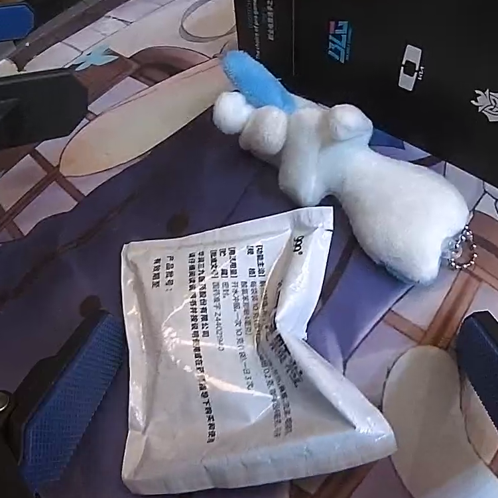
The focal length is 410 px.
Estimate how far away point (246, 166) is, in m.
0.153
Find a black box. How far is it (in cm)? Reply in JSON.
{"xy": [461, 71], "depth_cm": 12.3}
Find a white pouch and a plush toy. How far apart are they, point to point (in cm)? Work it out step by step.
White pouch: at (233, 400), depth: about 9.7 cm
Plush toy: at (406, 215), depth: about 11.7 cm
Offset in the image plane: about 6.9 cm
Depth offset = 11.7 - 9.7 = 2.0 cm
Total distance = sqrt(offset in the image plane^2 + depth offset^2) = sqrt(6.9^2 + 2.0^2) = 7.2 cm
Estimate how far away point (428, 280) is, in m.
0.114
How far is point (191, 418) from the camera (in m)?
0.095
